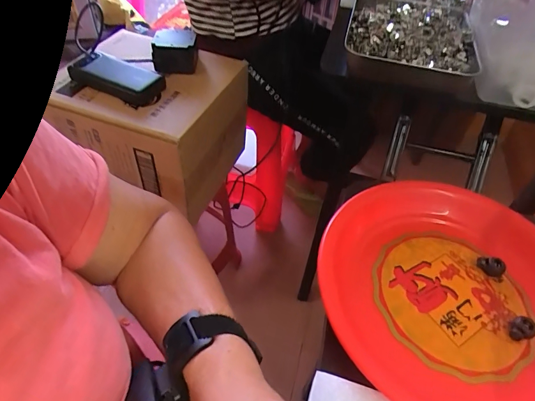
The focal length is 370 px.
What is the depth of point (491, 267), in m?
0.332
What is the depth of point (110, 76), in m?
0.605
